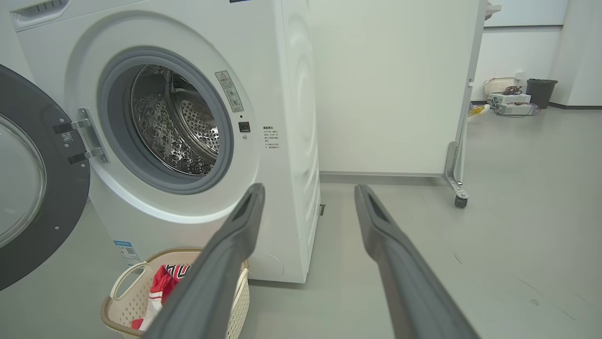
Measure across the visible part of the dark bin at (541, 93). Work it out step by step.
Actual size ≈ 21.7 cm
Edge pixels: (526, 92), (551, 95)
Size in the image = √((551 - 526)² + (95 - 92)²) = 25 px
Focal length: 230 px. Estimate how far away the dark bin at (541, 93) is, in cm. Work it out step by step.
Distance from the camera = focal length · actual size / size in the image = 230 · 21.7 / 25 = 199.6 cm
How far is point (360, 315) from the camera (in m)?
0.527
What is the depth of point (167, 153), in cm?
64.1
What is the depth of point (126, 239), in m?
0.629
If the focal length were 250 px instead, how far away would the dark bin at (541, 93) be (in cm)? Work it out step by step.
Distance from the camera = focal length · actual size / size in the image = 250 · 21.7 / 25 = 217.0 cm
